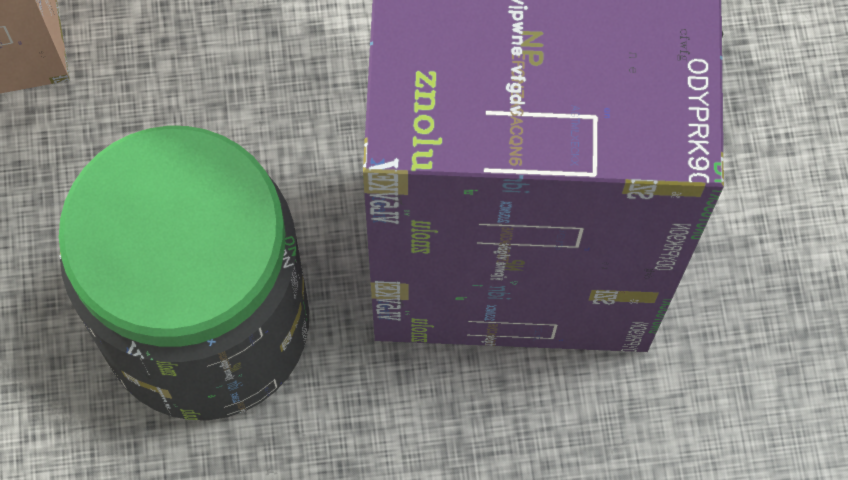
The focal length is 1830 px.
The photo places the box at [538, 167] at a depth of 490 millimetres.
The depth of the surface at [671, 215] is 513 millimetres.
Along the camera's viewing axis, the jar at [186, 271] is 548 millimetres out.
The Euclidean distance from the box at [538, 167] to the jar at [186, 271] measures 121 millimetres.
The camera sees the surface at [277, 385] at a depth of 633 millimetres.
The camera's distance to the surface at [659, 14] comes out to 505 millimetres.
